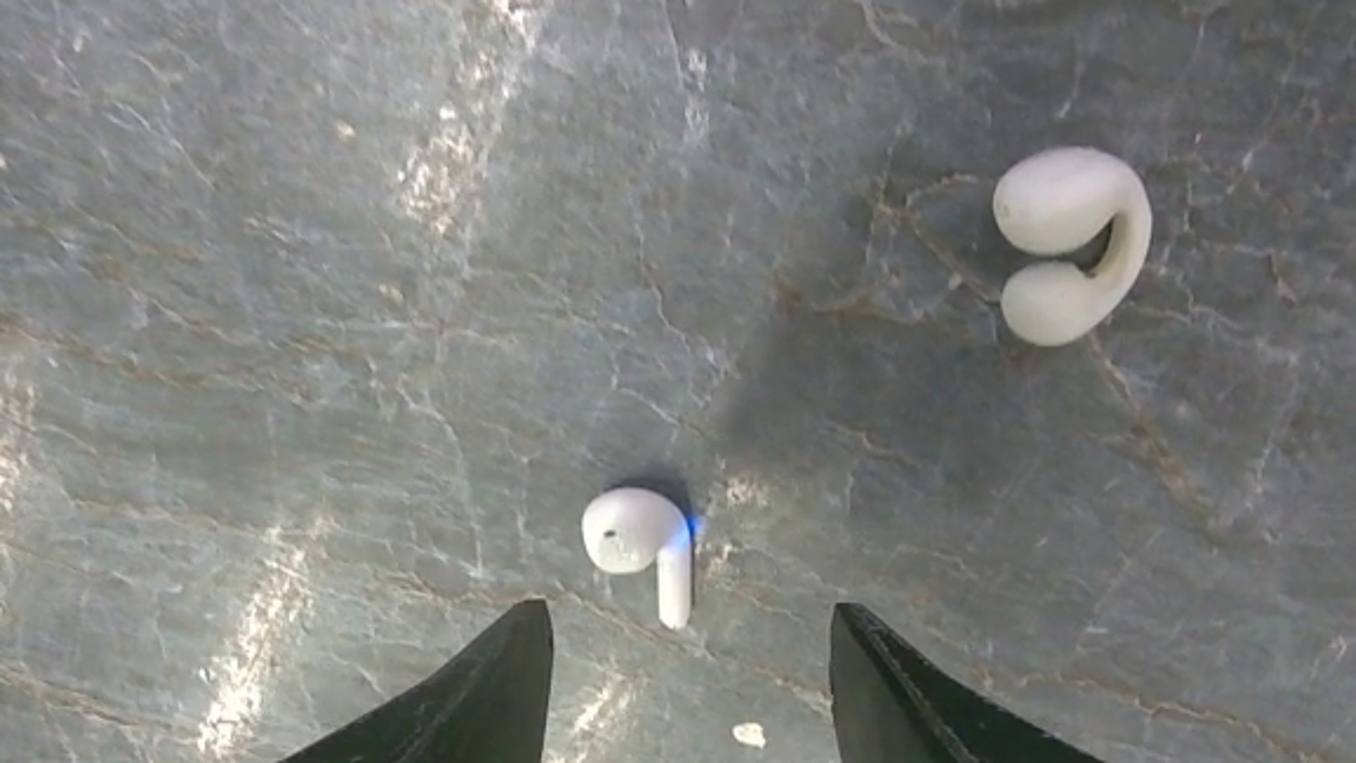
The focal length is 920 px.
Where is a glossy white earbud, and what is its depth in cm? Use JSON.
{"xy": [1060, 196], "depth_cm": 12.6}
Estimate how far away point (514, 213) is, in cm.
14.9
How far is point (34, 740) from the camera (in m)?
0.22
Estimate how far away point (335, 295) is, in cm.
16.0
